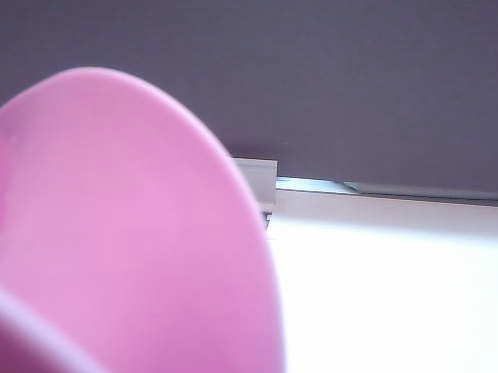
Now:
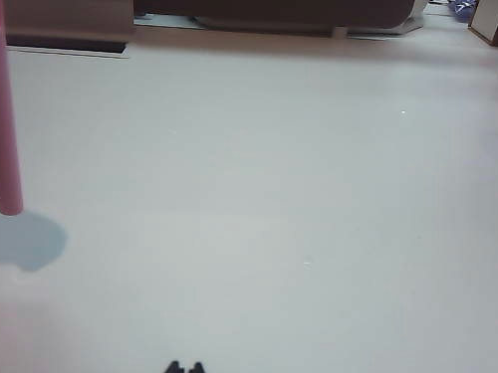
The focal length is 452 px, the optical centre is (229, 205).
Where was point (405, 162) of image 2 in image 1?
out of view
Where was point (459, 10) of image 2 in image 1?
out of view
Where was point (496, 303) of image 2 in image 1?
out of view
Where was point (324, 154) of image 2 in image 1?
out of view
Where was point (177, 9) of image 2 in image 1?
[327, 174]
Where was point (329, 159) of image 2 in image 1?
out of view
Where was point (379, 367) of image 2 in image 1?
out of view
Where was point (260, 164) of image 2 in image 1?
out of view
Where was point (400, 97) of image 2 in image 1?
out of view
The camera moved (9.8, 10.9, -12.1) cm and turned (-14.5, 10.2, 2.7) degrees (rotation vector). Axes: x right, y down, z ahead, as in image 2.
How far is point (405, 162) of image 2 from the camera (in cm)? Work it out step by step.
In image 1: out of view, so can't triangulate
Depth by eye ≈ 43.2 cm
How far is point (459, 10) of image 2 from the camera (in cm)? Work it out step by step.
In image 1: out of view, so can't triangulate
Depth by eye ≈ 89.5 cm
